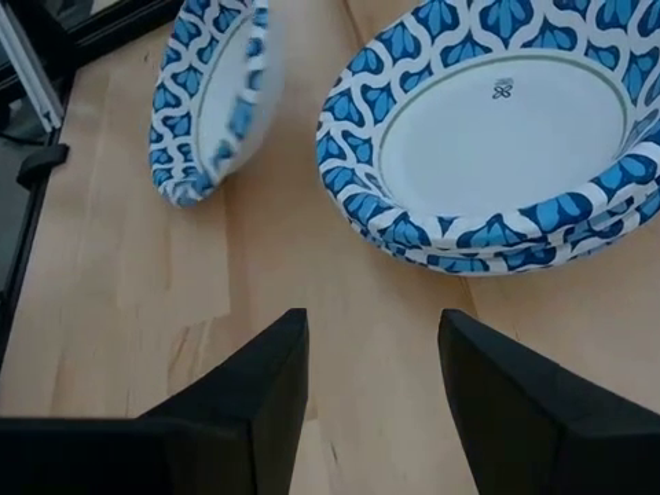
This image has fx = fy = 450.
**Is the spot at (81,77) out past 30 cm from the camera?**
Yes.

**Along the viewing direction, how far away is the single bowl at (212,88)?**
37.6 cm.

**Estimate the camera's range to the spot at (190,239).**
32.8 cm.

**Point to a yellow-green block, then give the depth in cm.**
Not in view.

